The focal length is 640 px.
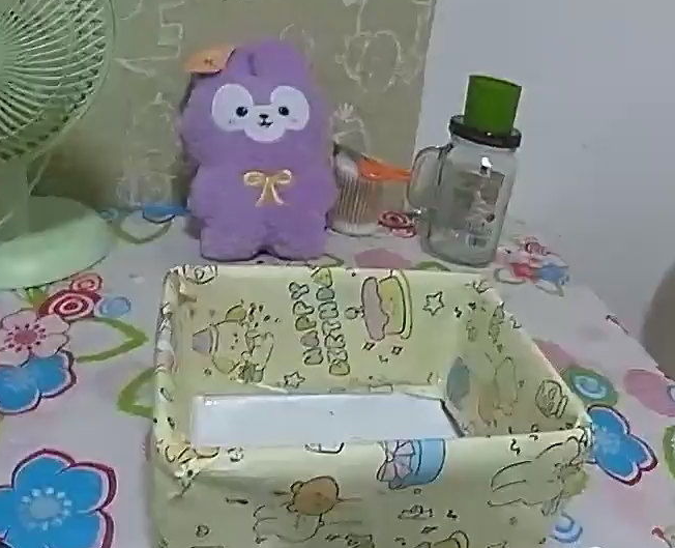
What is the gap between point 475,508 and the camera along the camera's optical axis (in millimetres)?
268

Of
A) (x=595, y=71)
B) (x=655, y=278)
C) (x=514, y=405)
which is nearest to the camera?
(x=514, y=405)

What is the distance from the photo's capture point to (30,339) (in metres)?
0.438

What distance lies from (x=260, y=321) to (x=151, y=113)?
37.0cm

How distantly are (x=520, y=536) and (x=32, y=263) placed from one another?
442mm

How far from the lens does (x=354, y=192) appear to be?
64.8cm

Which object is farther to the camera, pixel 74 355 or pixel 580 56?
pixel 580 56

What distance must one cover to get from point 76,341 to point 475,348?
28.5 cm

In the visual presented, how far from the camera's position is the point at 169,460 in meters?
0.221

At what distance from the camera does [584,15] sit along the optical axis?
0.688 meters

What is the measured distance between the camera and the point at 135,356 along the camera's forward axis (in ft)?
1.432

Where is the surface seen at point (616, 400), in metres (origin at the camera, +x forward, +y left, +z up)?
(0.467, -0.224, -0.094)

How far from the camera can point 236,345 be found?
37.5cm

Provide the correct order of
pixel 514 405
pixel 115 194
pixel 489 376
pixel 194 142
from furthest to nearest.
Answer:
1. pixel 115 194
2. pixel 194 142
3. pixel 489 376
4. pixel 514 405

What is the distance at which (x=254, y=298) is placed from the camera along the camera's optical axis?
1.198 ft

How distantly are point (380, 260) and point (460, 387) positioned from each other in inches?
9.74

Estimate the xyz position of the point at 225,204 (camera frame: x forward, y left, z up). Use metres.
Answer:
(0.566, 0.100, 0.063)

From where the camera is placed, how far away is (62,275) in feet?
1.715

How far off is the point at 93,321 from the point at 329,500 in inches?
11.77

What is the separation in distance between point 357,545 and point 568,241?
2.183ft

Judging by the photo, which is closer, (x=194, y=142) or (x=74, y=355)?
(x=74, y=355)

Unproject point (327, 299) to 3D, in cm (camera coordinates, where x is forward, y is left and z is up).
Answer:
(37.7, 0.6, -1.5)

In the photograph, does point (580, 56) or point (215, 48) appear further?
point (580, 56)
